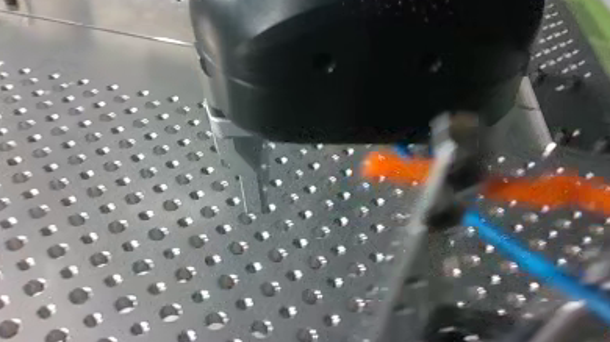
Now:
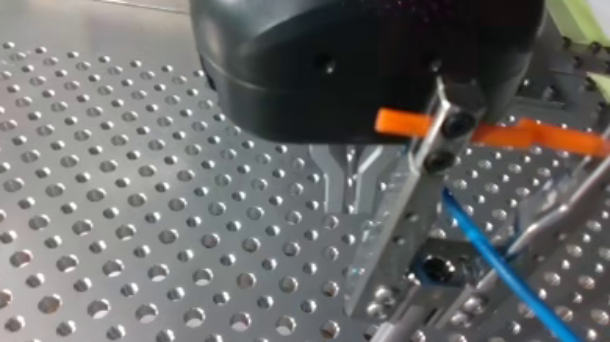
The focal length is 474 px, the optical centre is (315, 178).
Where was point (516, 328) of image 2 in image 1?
out of view
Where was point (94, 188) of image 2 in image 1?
[115, 218]
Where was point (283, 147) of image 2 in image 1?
[311, 187]
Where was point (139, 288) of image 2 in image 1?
[146, 326]
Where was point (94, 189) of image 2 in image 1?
[115, 220]
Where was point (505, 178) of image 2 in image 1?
[551, 234]
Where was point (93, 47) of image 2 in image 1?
[133, 81]
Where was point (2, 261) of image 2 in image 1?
[14, 288]
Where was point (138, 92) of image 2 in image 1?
[171, 126]
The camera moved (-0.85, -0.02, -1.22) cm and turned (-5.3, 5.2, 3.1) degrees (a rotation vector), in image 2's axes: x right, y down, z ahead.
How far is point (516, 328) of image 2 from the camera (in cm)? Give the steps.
In image 1: out of view, so can't triangulate
Estimated depth: about 23.3 cm
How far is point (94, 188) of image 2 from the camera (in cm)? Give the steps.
In image 1: (115, 218)
Lens distortion: small
With the camera's turn undone = (115, 218) rotated by (5.3, -5.2, -3.1) degrees = (65, 187)
Shift in x = 65 - 94 = -29 px
Pixels from centre = 65 - 315 = -250 px
Depth = (focal length * move right - pixels from centre * move ahead) / shift = (474 * (-0.85) - (-250) * (-1.22)) / (-29) = (-402.9 - 305) / (-29) = -707.9 / (-29) = 24.4 cm
